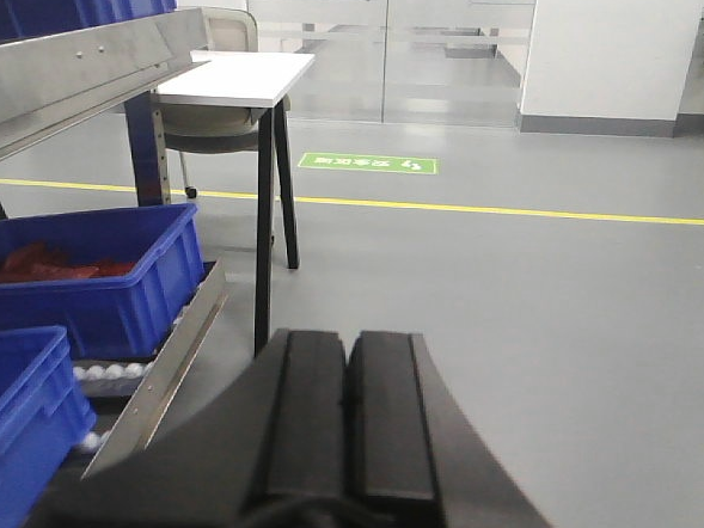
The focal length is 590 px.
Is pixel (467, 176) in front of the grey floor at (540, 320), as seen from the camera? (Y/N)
N
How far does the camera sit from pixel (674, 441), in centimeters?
roughly 142.8 cm
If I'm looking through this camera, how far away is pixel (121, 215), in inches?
roughly 50.9 in
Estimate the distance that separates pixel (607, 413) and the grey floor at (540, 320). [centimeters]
roughly 42.0 cm
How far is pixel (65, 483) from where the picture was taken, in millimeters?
roughly 838 mm
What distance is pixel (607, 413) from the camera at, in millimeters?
roughly 1504 mm
